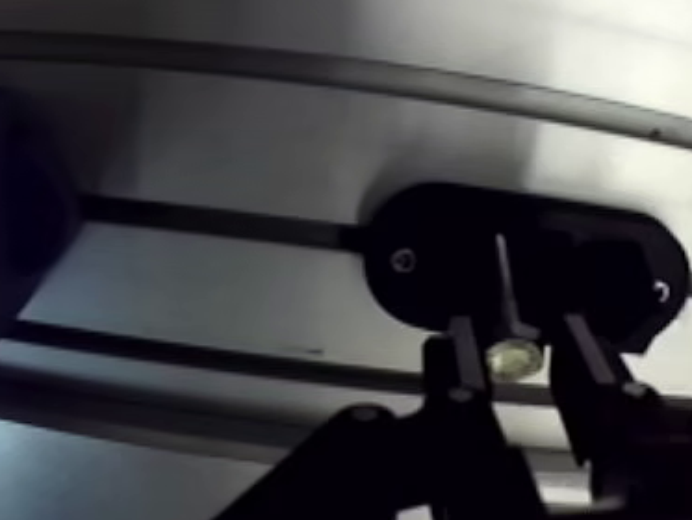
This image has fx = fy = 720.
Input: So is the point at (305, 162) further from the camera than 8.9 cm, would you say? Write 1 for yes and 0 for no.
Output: 1
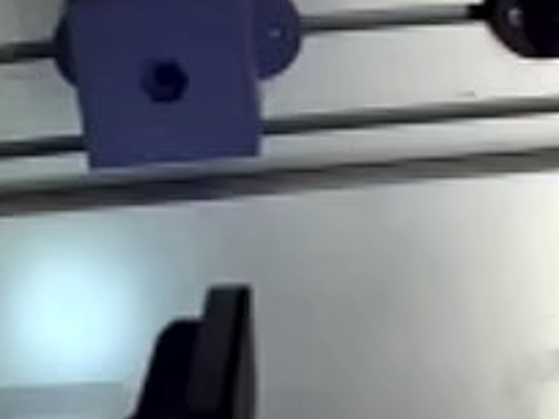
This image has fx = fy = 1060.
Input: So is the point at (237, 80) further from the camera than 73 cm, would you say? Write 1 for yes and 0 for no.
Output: 0
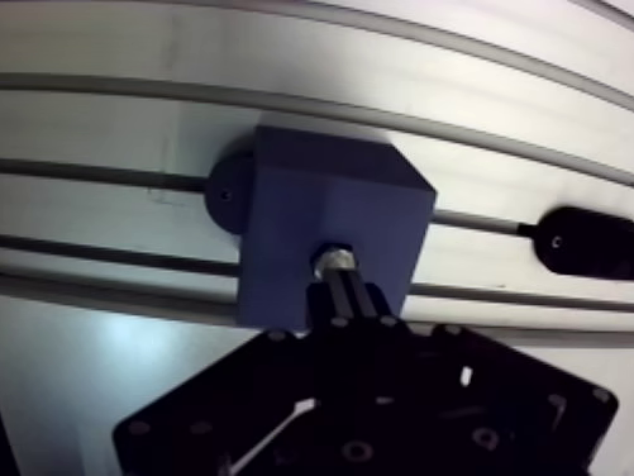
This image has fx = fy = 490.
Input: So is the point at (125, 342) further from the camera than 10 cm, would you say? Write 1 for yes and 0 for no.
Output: 1
